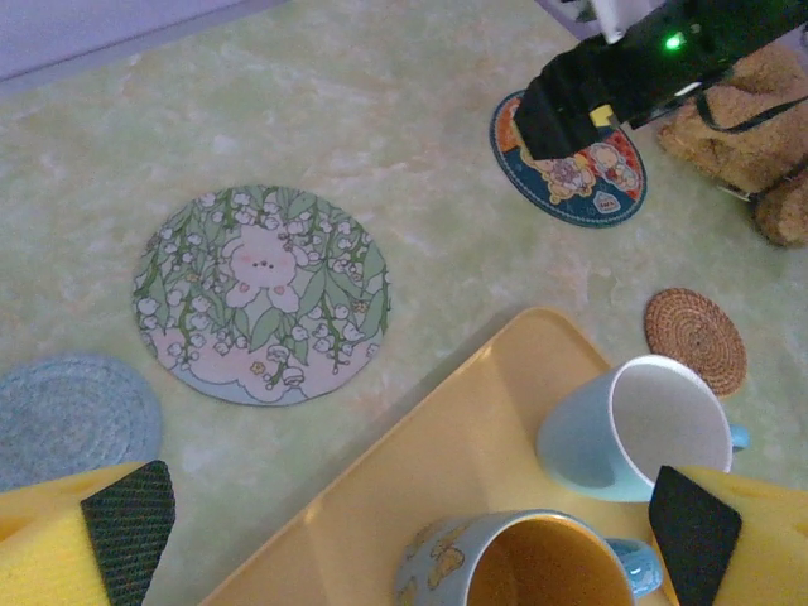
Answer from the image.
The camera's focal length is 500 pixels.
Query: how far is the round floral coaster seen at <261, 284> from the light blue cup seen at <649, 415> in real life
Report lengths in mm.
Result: 285 millimetres
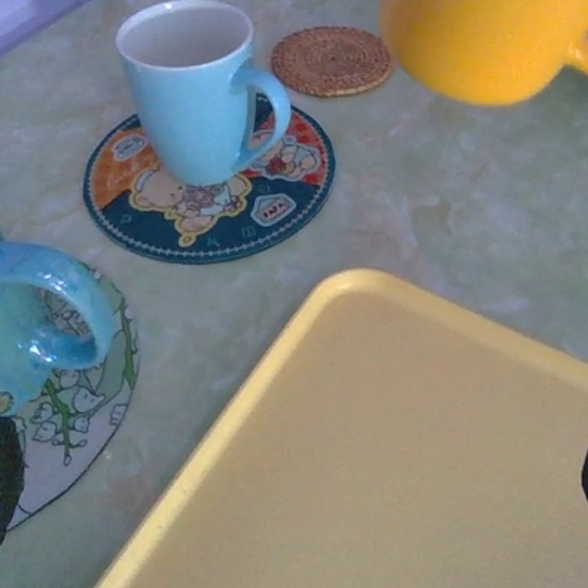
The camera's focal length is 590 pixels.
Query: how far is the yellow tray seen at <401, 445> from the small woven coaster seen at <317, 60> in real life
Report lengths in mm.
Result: 344 millimetres
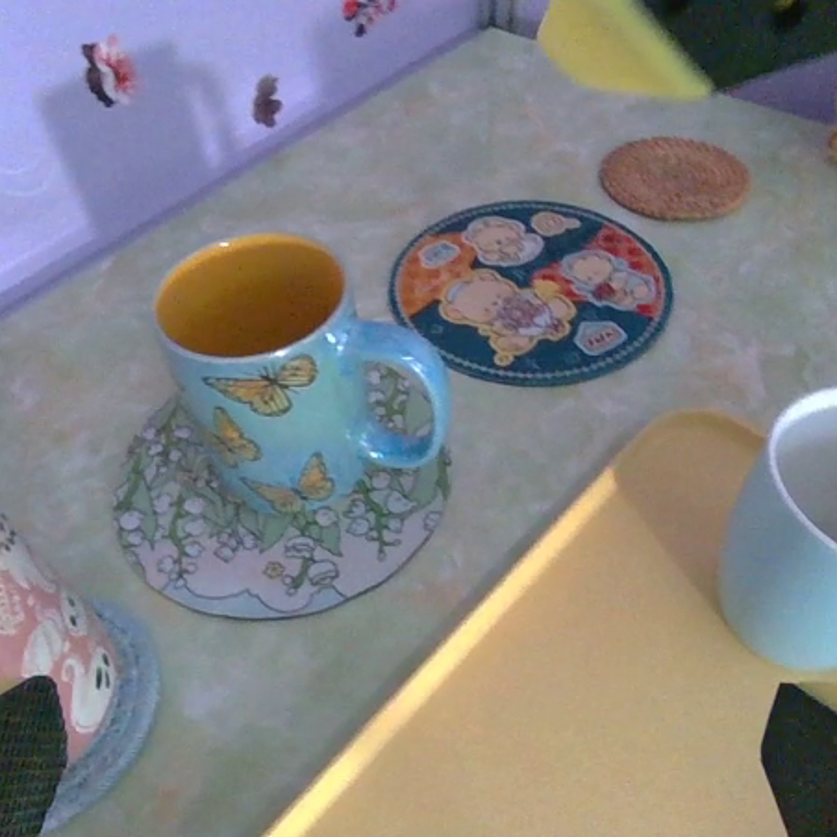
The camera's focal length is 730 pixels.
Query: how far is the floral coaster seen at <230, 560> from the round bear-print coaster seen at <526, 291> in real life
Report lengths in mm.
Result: 254 millimetres
